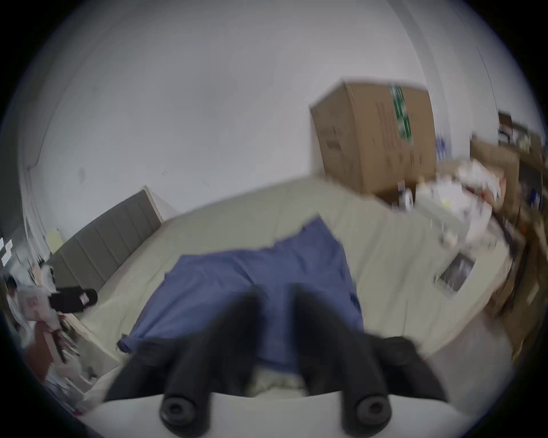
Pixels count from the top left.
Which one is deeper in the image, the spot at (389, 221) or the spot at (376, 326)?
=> The spot at (389, 221).
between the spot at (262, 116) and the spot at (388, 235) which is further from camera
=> The spot at (262, 116).
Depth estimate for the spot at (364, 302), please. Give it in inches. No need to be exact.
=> 11 inches.
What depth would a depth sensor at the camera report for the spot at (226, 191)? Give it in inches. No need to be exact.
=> 49 inches.
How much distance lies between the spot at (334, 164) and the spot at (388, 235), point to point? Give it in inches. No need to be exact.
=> 26 inches.
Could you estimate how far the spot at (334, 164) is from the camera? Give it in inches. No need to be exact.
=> 37 inches.
